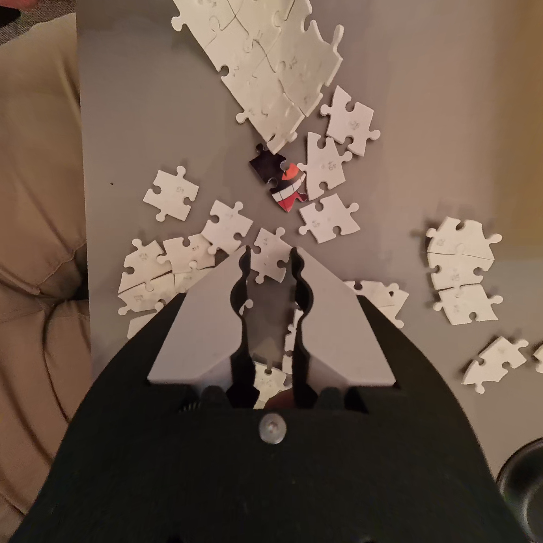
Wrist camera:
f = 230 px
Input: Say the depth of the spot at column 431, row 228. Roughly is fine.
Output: 5 inches
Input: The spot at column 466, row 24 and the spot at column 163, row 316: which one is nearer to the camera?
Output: the spot at column 163, row 316
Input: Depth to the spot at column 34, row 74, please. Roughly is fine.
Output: 8 inches
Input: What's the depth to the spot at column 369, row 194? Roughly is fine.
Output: 6 inches
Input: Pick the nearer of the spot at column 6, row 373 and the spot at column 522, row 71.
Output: the spot at column 522, row 71
